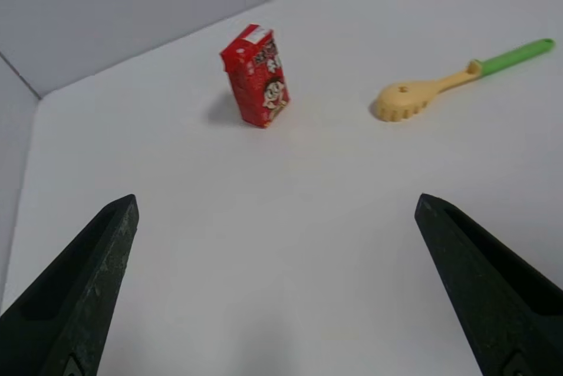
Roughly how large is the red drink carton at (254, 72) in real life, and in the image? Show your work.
Actual size: about 9.1 cm
Opposite edges: (243, 31), (268, 124)
Apparent size = sqrt((268 - 243)^2 + (124 - 31)^2) = 96 px
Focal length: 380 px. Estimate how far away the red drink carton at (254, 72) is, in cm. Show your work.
Depth = focal length * actual size / apparent size = 380 * 9.1 / 96 = 36.0 cm
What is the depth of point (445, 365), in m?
0.237
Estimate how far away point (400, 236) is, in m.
0.291
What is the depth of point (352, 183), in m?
0.328
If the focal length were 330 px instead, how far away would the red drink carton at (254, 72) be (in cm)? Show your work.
Depth = focal length * actual size / apparent size = 330 * 9.1 / 96 = 31.3 cm
